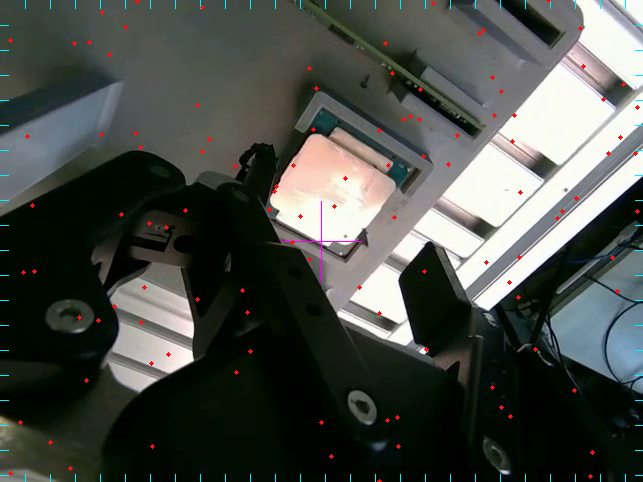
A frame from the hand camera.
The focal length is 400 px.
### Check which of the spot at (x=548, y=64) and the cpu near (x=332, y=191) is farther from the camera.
The cpu near (x=332, y=191)

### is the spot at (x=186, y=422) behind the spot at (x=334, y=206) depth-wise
No

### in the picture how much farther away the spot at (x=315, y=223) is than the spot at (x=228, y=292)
Approximately 7.7 cm

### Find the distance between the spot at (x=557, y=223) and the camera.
Approximately 19.9 cm

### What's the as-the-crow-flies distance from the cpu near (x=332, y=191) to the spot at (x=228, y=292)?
Approximately 8.0 cm

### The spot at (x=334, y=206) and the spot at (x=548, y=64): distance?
Approximately 9.2 cm

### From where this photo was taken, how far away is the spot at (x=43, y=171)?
Approximately 13.8 cm

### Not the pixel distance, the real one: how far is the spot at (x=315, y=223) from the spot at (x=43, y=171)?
Approximately 10.4 cm

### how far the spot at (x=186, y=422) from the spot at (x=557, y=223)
Approximately 20.1 cm

